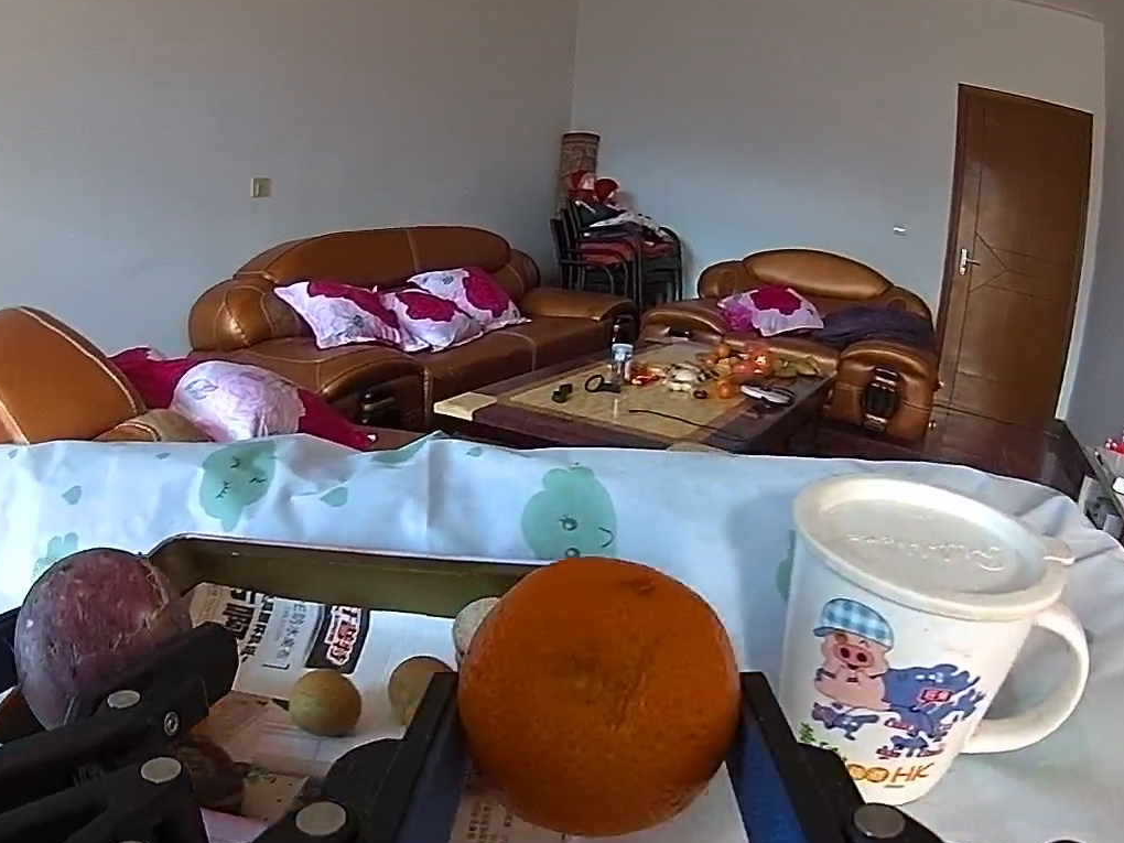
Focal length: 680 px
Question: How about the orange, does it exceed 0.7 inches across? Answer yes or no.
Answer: yes

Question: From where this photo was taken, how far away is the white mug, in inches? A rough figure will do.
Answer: 7 inches

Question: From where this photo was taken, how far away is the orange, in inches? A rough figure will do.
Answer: 4 inches

